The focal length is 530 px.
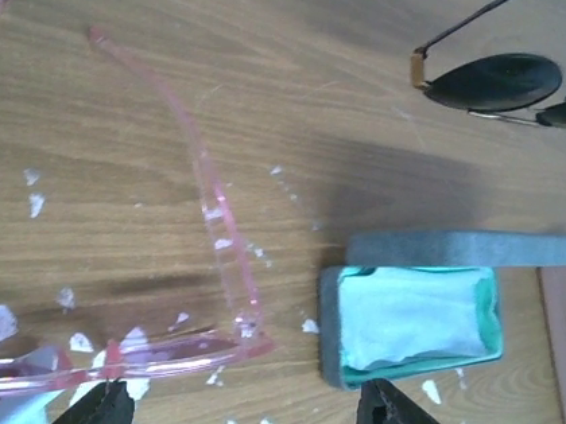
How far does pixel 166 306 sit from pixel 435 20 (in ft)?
0.974

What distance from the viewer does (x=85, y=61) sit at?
220mm

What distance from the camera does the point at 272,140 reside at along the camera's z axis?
0.283 metres

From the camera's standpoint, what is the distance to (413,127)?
36.6 cm

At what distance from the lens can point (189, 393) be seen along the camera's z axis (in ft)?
0.767

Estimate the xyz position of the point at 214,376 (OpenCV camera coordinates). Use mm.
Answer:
(-32, 77, 244)

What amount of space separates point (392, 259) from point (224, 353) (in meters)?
0.097

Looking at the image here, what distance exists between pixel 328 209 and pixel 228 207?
0.069 meters

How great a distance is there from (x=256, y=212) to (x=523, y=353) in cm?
28.1

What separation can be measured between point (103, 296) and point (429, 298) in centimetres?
21.7

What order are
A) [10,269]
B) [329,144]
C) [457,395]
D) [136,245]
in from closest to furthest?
[10,269]
[136,245]
[329,144]
[457,395]

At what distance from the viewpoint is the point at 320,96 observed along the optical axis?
310mm

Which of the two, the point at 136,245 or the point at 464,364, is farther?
the point at 464,364

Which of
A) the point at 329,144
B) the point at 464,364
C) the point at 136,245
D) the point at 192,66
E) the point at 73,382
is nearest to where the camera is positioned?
the point at 73,382

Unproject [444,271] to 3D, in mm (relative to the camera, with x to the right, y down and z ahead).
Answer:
(106, 39, 357)

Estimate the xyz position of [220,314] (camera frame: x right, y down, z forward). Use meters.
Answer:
(-0.030, 0.049, 0.250)

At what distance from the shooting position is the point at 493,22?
457 mm

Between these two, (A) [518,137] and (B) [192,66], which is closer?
(B) [192,66]

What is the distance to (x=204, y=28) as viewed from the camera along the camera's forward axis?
0.262 metres

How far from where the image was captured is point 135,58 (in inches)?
9.26

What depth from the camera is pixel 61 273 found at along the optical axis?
20.3 cm

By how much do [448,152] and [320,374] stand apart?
0.194 meters

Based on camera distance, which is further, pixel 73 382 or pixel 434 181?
pixel 434 181
